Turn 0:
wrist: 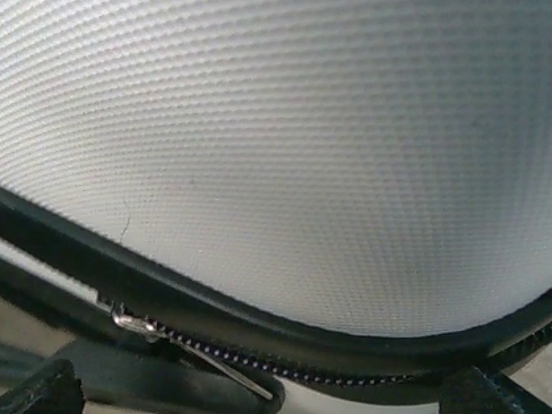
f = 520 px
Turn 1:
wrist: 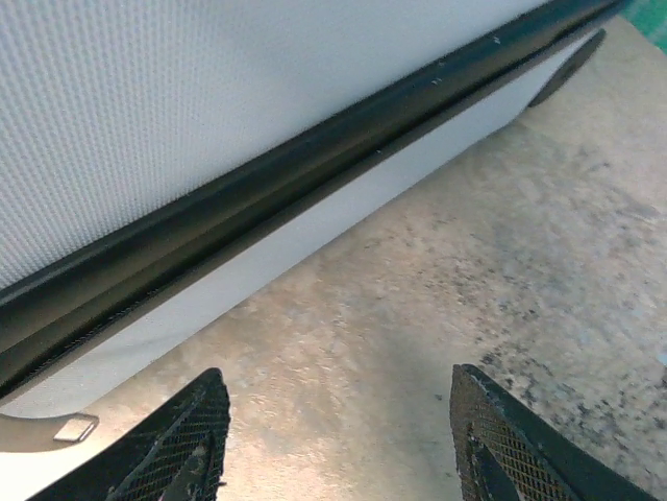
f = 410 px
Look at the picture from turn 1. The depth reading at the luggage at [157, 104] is 0.073m.
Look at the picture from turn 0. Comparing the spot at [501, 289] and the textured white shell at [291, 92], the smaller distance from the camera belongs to the textured white shell at [291, 92].
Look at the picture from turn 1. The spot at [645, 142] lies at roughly 0.294m from the camera.
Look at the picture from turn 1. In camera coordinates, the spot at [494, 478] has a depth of 0.079m.
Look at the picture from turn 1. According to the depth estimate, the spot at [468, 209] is 0.249m from the camera.
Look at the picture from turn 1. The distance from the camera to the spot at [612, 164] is 0.281m.
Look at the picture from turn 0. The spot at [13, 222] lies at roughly 0.092m from the camera.
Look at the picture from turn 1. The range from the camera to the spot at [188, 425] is 0.072m.
